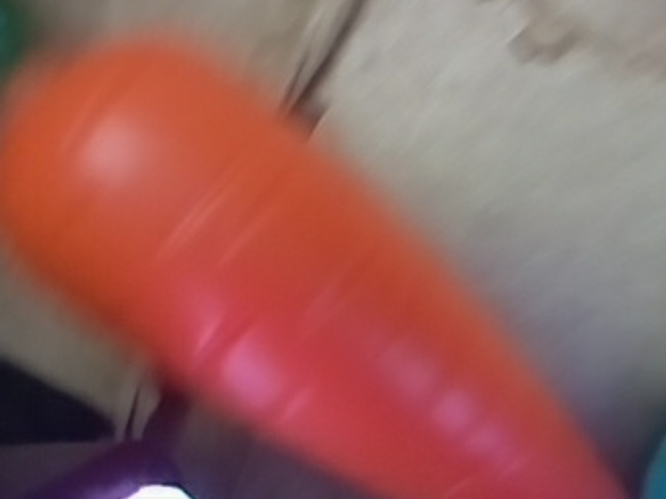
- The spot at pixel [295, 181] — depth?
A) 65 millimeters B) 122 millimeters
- A) 65 millimeters
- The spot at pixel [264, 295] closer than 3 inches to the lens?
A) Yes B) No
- A) Yes
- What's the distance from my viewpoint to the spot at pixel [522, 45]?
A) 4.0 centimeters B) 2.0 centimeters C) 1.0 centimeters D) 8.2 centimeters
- D) 8.2 centimeters
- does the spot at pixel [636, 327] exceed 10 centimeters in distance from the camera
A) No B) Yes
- A) No
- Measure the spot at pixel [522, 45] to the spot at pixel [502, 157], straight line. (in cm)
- 1.4 centimeters
